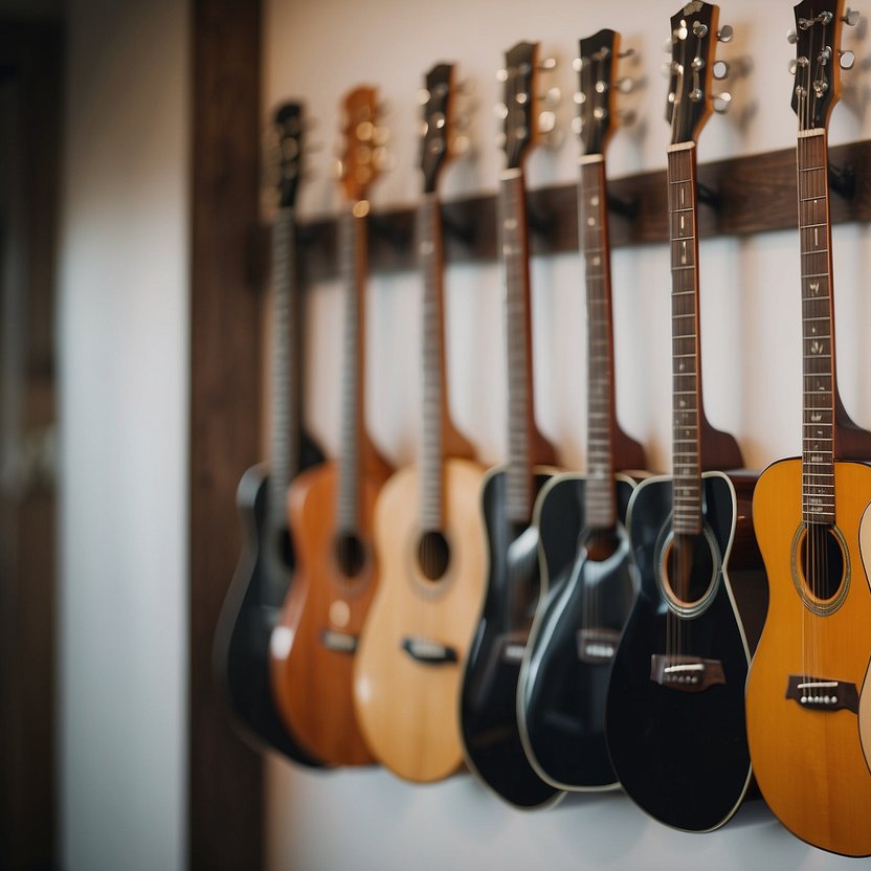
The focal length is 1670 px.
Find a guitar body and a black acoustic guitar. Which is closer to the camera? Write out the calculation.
Guitar body: pixel (814, 653), depth ≈ 192.7 cm
Black acoustic guitar: pixel (511, 493), depth ≈ 226.3 cm
Depths: 192.7 < 226.3
Closer to the camera: guitar body
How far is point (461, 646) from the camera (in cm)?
232.4
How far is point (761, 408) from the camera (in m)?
2.163
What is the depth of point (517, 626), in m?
2.250
